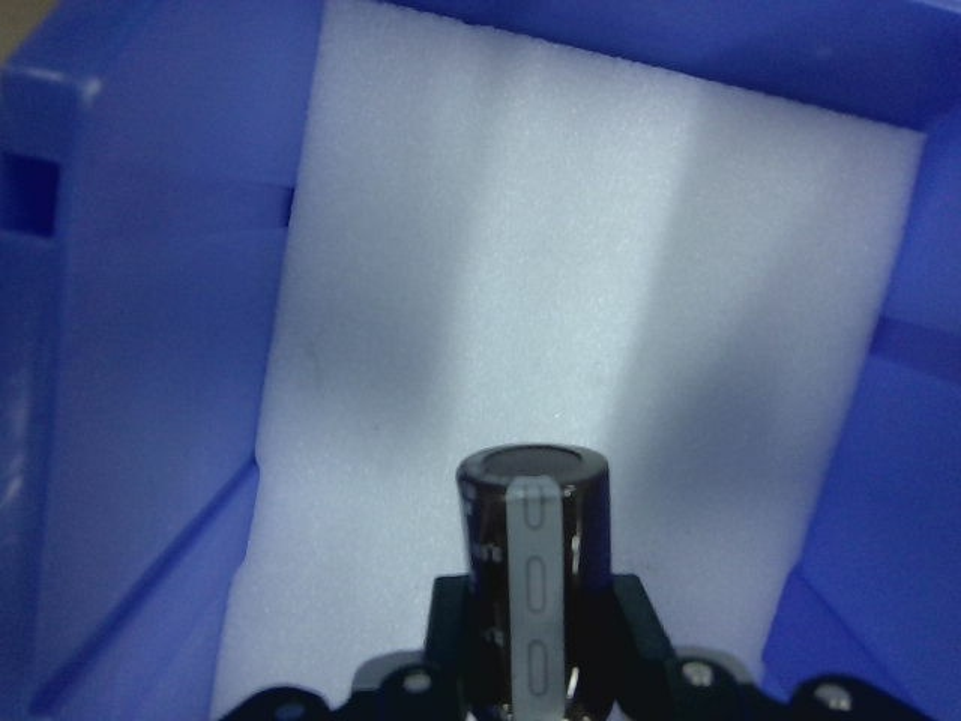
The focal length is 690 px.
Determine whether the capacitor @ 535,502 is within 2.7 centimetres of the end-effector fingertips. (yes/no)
No.
